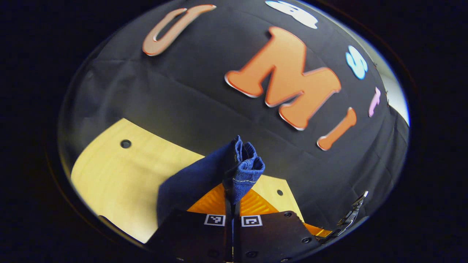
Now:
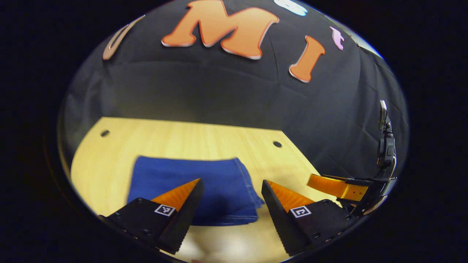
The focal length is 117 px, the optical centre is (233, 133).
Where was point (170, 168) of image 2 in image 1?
hidden
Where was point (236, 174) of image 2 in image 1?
hidden
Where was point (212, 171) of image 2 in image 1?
hidden
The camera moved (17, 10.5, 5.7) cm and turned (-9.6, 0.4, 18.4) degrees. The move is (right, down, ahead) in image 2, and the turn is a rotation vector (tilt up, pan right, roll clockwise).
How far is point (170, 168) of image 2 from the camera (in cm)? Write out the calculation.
Match in image 1: hidden, so can't triangulate
Estimated depth: about 27.0 cm
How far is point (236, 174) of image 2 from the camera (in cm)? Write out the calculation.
Match in image 1: hidden, so can't triangulate
Estimated depth: about 31.0 cm
